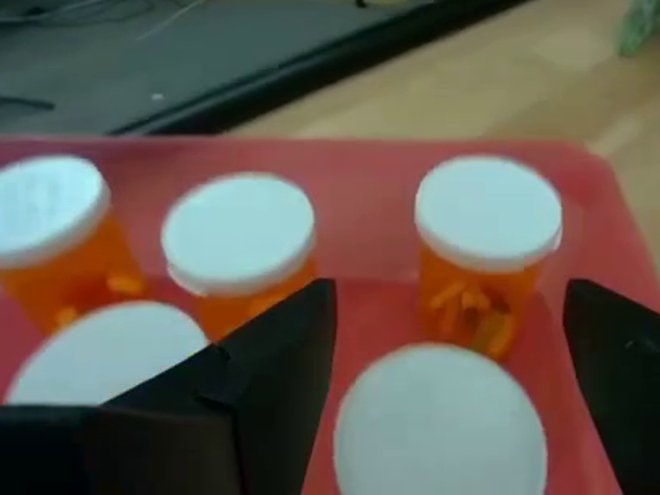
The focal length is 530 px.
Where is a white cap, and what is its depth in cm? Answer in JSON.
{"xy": [487, 204], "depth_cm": 15.3}
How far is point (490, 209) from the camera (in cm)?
15.2
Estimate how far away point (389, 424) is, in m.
0.110
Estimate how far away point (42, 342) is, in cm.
20.0
